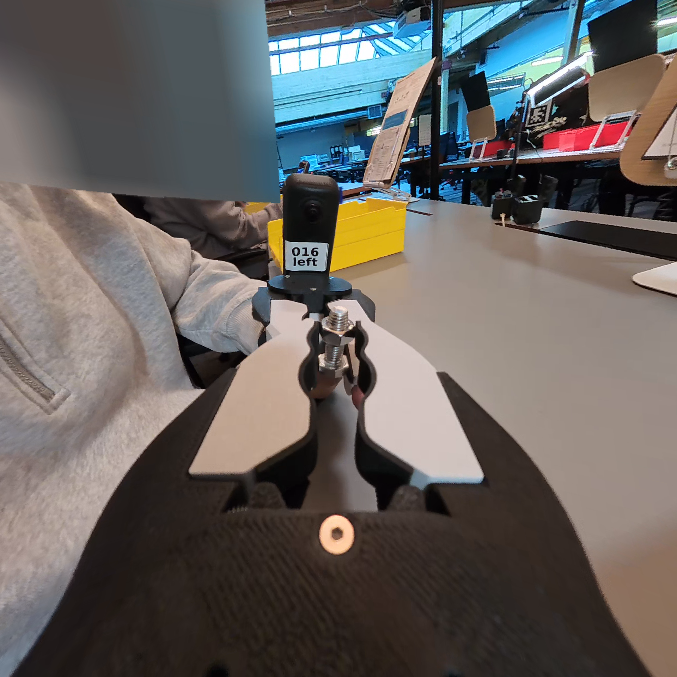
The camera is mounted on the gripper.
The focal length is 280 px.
What's the range from the camera to the surface at (374, 8), in mm?
around 4827 millimetres
distance from camera to the surface at (602, 207), in mm?
around 1884 millimetres
Estimate the true distance between the surface at (493, 491) and the grey table seen at (513, 329). Report lengths in mm.
around 332 millimetres
Is the grey table seen at (513, 329) less than 700 millimetres from the camera? Write 1 for yes and 0 for no.
1
